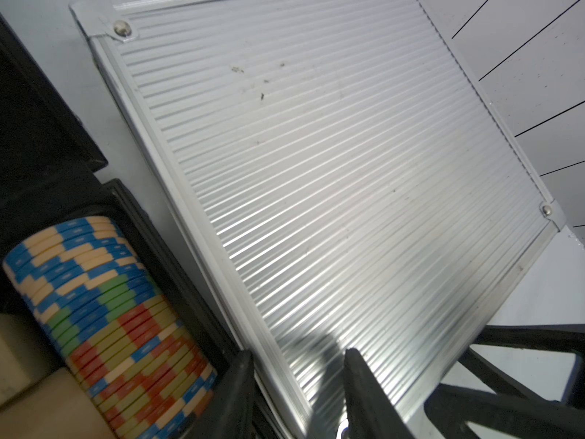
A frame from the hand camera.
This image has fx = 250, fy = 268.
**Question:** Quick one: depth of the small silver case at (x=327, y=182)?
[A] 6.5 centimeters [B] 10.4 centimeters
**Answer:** B

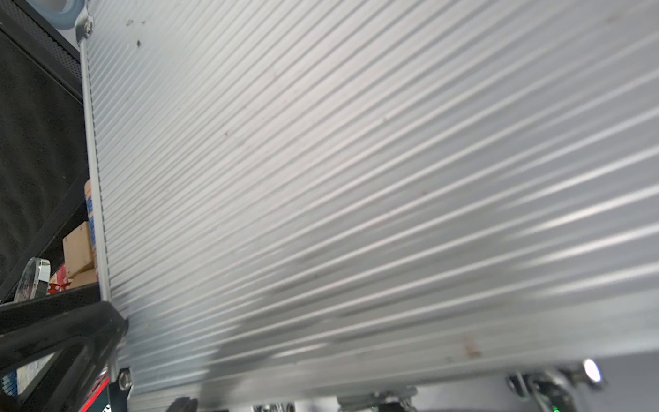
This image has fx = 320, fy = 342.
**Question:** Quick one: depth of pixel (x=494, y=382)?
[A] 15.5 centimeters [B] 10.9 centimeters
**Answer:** B

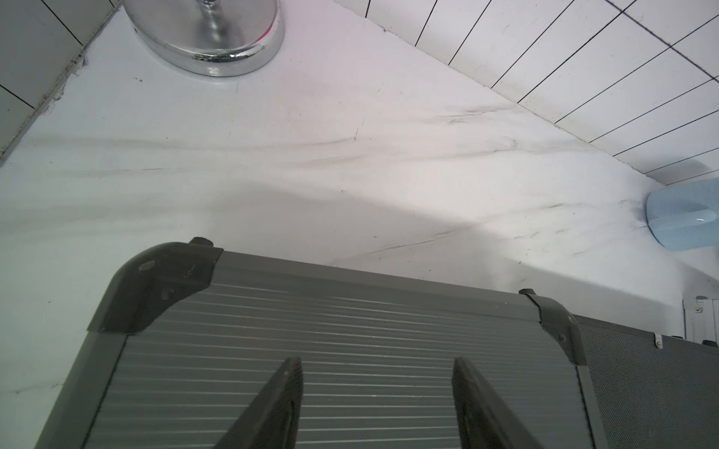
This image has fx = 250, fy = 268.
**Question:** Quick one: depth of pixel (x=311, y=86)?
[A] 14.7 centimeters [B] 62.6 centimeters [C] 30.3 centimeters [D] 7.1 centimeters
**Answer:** C

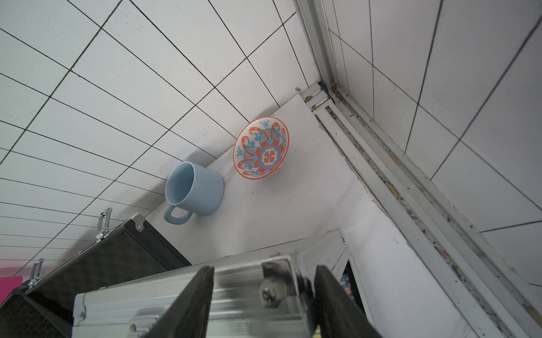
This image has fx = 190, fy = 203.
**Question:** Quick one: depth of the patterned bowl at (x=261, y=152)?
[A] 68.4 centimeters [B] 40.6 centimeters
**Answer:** B

